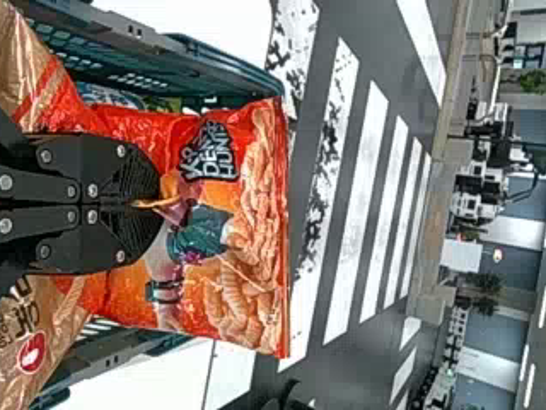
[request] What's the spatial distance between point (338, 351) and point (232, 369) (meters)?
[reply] 1.70 metres.
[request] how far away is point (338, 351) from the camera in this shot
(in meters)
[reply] 3.41 metres.
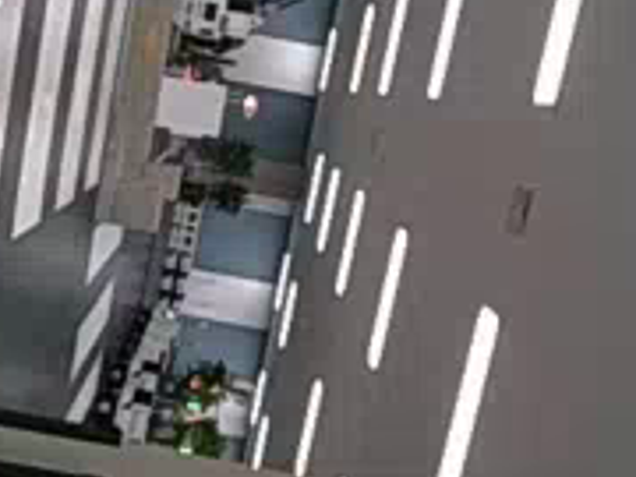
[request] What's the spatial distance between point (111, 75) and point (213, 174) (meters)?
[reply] 7.55 metres.
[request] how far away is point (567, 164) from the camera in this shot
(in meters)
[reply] 3.91 metres.
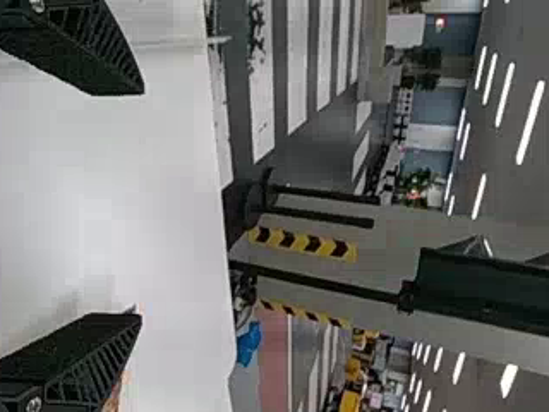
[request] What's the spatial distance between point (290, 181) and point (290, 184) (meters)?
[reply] 0.03 metres.
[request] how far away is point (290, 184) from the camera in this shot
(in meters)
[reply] 3.55 metres.
